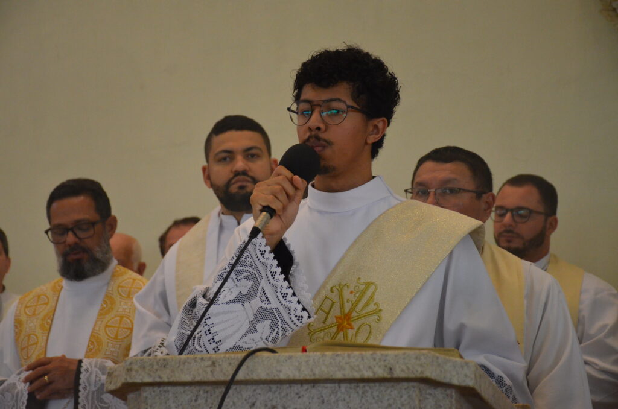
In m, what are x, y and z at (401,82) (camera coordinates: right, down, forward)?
(0.74, -0.98, 13.27)

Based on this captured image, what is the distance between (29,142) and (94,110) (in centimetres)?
77

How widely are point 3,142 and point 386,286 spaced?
10185 mm

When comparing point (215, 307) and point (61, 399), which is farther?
point (61, 399)

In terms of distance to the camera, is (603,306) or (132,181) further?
(132,181)

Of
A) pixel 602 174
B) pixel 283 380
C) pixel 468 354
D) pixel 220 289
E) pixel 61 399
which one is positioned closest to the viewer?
pixel 283 380

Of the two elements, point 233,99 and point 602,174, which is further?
point 233,99

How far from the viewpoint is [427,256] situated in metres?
6.55

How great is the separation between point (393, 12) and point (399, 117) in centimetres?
97

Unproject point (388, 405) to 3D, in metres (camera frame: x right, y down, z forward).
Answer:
(0.18, 0.45, 3.74)

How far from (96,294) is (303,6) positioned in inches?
196

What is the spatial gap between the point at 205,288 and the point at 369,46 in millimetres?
8261

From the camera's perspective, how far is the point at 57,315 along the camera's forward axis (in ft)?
33.2

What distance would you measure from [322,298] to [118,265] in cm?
439

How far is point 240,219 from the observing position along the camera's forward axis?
9734mm

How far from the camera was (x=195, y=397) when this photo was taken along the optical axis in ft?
13.0

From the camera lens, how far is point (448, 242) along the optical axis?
6.55 meters

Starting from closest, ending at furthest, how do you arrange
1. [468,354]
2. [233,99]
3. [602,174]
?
[468,354] → [602,174] → [233,99]

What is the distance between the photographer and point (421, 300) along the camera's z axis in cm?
637

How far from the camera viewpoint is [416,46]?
13.6 metres

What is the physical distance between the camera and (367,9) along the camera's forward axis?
14.0m

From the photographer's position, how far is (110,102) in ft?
51.0

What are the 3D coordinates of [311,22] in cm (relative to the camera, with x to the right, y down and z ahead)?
(2, -158, 1439)
